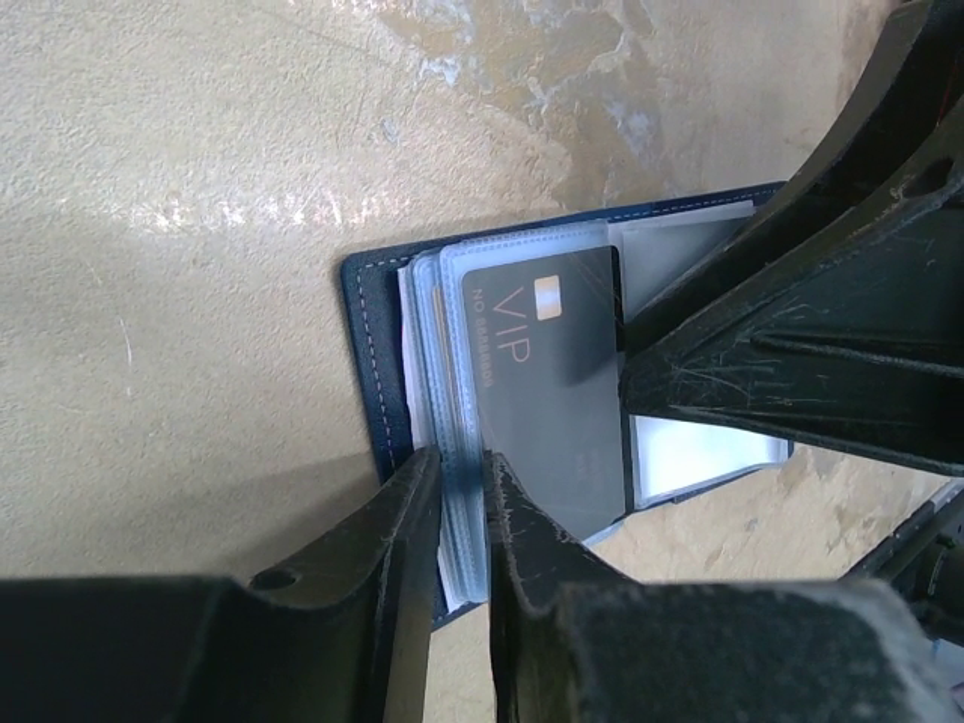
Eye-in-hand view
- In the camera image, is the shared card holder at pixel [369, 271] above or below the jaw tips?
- above
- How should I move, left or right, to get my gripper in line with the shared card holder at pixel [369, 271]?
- left
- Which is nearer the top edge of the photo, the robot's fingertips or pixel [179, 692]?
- the robot's fingertips
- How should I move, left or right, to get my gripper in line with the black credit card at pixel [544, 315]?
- right
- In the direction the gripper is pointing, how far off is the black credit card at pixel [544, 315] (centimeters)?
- around 3.2 centimeters
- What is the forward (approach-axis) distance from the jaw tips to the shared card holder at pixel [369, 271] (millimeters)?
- around 27 millimeters
